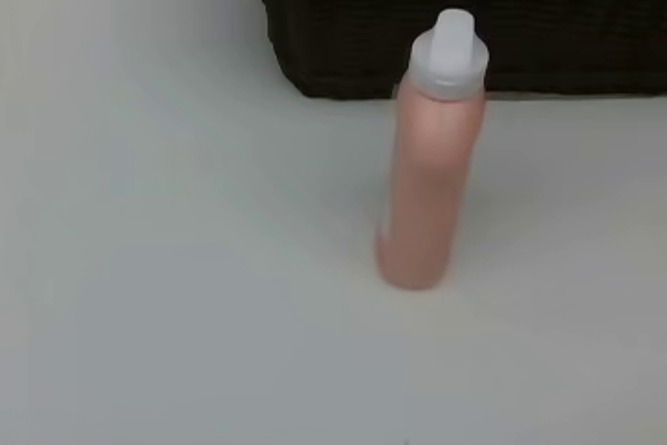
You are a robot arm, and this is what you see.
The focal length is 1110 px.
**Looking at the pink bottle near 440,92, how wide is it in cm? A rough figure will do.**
3 cm

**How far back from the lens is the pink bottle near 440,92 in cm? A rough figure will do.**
39 cm

